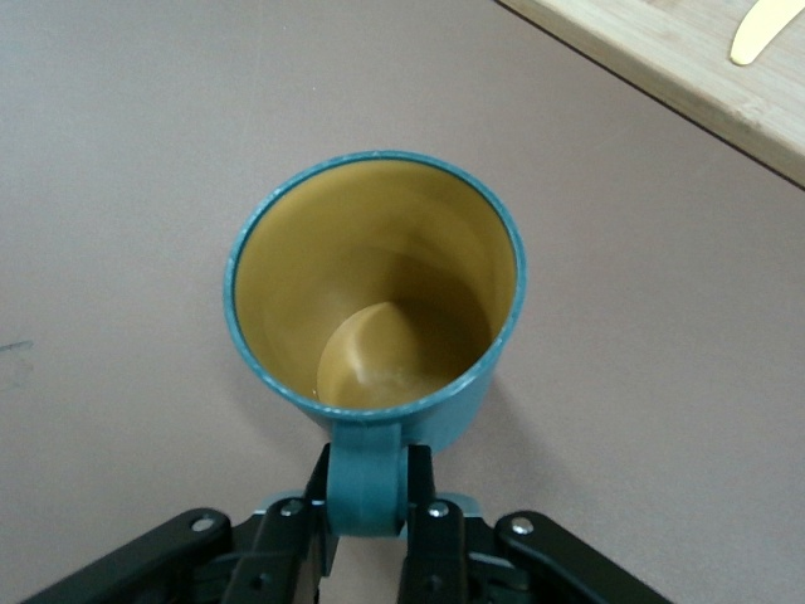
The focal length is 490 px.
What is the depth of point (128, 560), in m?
0.100
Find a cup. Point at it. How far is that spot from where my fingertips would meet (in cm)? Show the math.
Where the fingertips would meet: pixel (375, 491), depth ≈ 16.4 cm
Cup: pixel (375, 279), depth ≈ 20.4 cm
Ahead = object depth - fingertip depth = 20.4 - 16.4 = 4.0 cm
Right of the fingertips ≈ -0.3 cm
Down from the fingertips ≈ -7.4 cm
Distance = sqrt(ahead^2 + right^2 + down^2) = sqrt(4.0^2 + (-0.3)^2 + (-7.4)^2) = 8.4 cm
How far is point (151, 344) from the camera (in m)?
0.232
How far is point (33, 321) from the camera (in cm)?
24.2
